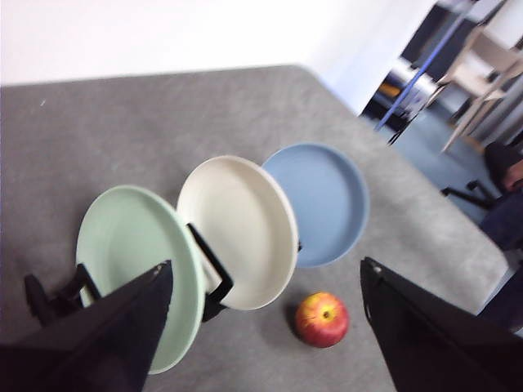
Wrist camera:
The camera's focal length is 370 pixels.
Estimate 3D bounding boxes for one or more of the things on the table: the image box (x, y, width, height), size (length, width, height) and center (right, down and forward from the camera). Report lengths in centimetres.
- red apple: [295, 292, 55, 56], [6.9, 6.0, 6.2], [7.9, 18.3, 53.0] cm

